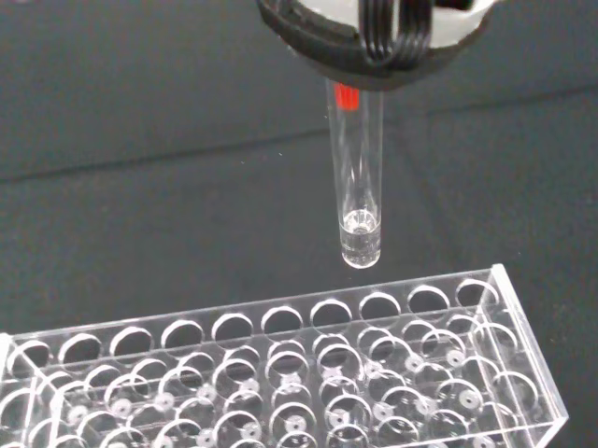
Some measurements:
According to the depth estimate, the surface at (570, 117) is 0.461 meters from the camera.
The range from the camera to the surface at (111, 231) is 0.409 meters.
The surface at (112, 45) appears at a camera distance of 0.560 meters.
